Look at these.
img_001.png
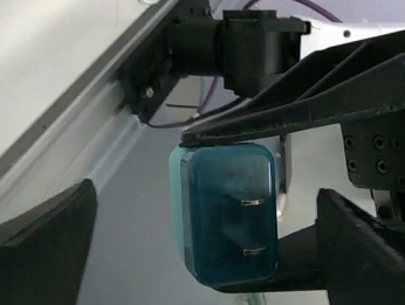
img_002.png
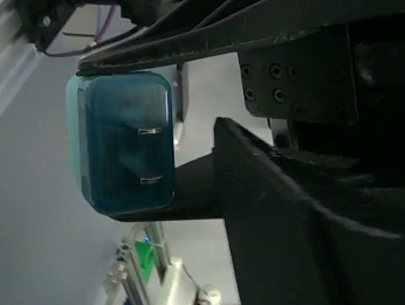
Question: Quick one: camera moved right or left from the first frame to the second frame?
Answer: Right

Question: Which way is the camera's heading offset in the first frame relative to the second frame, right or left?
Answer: Left

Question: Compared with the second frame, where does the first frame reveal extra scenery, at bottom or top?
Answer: Top

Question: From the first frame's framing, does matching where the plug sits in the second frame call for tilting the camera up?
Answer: No

